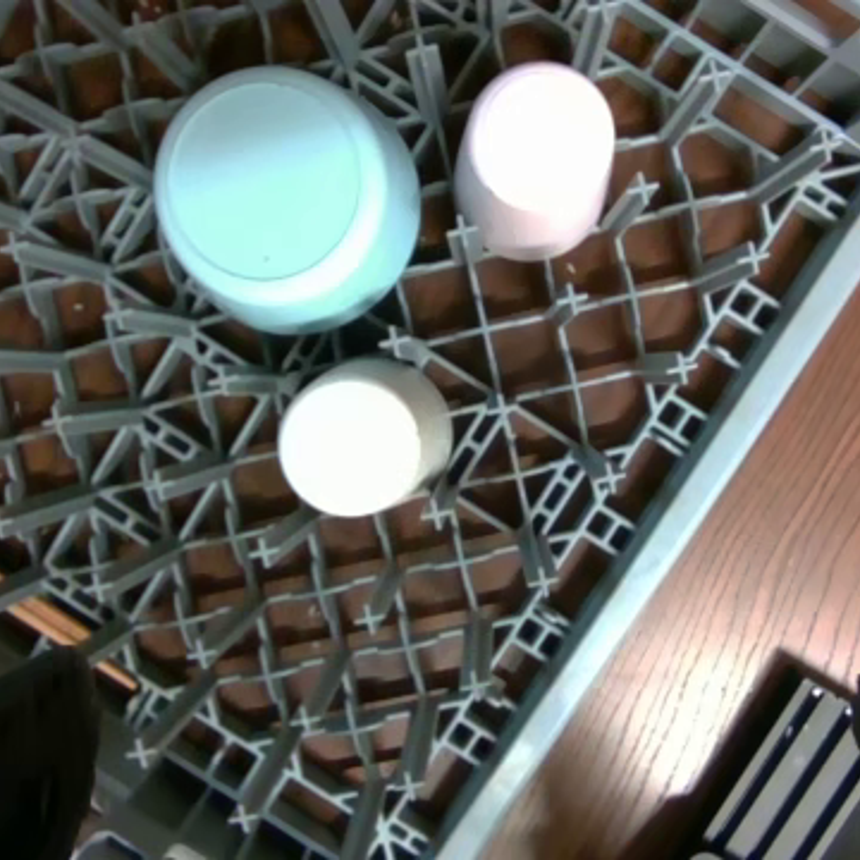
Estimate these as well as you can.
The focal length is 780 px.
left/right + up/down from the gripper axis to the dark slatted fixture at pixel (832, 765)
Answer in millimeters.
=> right 196 mm; down 267 mm
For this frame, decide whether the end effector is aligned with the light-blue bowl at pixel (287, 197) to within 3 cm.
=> no
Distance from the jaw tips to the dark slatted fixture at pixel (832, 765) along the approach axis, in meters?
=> about 0.231 m
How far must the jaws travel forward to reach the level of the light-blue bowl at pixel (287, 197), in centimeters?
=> about 25.7 cm
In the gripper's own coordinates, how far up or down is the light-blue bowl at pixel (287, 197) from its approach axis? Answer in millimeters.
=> up 25 mm
